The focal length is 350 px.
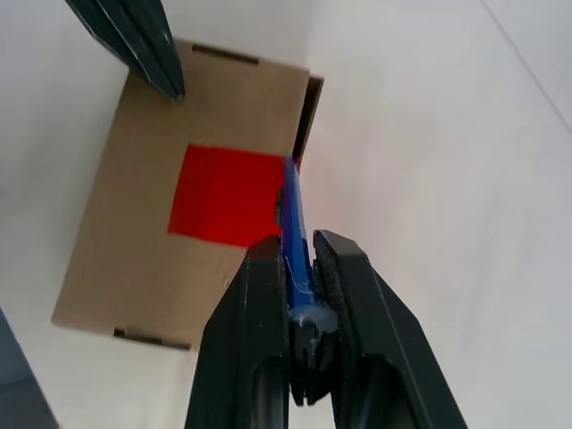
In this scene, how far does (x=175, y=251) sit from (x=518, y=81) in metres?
0.274

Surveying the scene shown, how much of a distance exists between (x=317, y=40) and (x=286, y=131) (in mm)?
126

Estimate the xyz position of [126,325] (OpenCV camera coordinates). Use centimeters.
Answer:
(-5.7, 4.3, 13.5)

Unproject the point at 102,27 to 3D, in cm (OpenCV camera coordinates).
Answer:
(-6.5, -6.9, 13.1)

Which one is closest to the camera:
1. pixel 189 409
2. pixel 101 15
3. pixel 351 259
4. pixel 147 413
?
pixel 189 409

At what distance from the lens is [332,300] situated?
6.9 centimetres

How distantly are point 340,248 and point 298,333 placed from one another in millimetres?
23

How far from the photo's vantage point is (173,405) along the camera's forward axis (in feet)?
0.666

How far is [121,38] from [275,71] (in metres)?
0.065

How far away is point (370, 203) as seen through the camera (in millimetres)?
228

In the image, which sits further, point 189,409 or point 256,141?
point 256,141

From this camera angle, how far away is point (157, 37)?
139 millimetres

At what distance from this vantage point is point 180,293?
0.457 ft

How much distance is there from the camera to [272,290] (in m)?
0.066

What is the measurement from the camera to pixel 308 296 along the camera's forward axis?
70 mm

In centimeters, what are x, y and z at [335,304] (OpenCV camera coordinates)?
(1.1, 1.7, 6.7)

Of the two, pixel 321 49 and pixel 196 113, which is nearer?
pixel 196 113

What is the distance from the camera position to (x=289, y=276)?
0.247 feet

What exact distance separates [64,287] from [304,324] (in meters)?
0.114

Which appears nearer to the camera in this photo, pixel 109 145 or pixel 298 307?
pixel 298 307

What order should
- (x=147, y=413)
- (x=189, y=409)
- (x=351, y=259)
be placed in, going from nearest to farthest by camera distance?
(x=189, y=409) → (x=351, y=259) → (x=147, y=413)

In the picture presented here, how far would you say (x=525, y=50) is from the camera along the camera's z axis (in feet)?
0.864
